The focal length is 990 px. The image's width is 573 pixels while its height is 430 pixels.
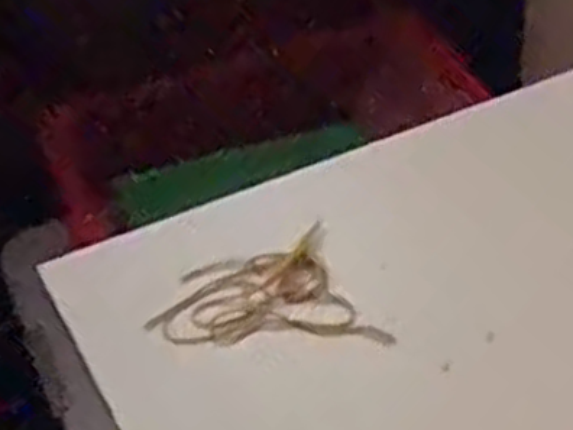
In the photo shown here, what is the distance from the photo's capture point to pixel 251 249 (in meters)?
0.64

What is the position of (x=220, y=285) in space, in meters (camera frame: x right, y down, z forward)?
(-0.037, 0.042, 0.605)

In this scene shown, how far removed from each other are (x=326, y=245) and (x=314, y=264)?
0.01 metres

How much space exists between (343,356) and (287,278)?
6.1 cm

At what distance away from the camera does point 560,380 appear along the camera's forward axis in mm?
555

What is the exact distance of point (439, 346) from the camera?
0.56m

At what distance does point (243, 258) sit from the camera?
2.084 feet

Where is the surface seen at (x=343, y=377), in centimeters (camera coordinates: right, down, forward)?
(3.2, 9.1, 56.4)

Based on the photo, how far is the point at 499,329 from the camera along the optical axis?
0.56m

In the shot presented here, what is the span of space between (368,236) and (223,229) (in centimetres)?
9.4

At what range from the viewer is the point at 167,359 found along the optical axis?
1.912 feet

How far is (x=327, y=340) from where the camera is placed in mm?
576

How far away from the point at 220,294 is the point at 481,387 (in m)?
0.16

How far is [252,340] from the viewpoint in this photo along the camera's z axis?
0.58 meters

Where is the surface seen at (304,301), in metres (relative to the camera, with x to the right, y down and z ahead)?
(0.011, 0.051, 0.592)

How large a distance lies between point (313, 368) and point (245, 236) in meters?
0.11

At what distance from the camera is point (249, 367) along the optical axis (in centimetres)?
57.0
